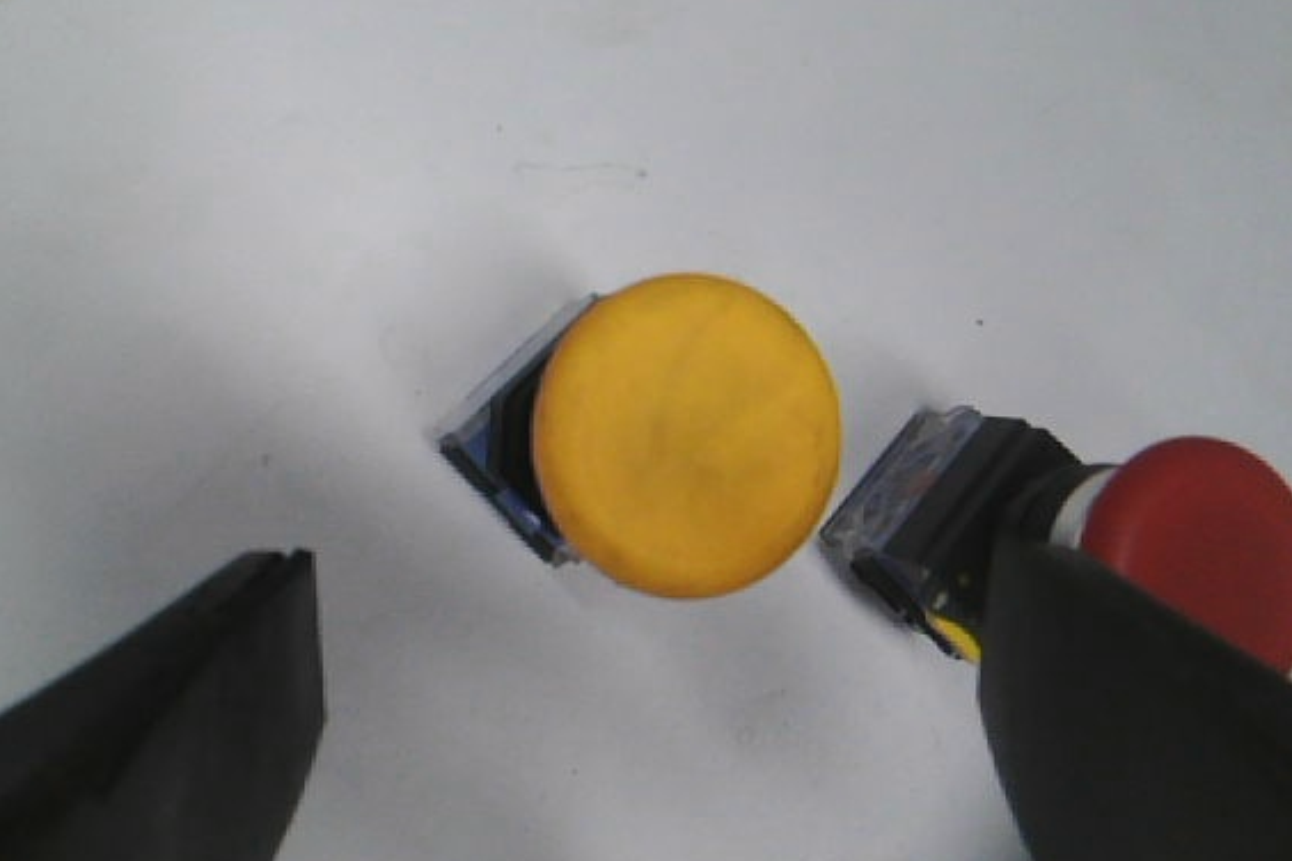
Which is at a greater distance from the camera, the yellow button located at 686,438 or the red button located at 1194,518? The red button.
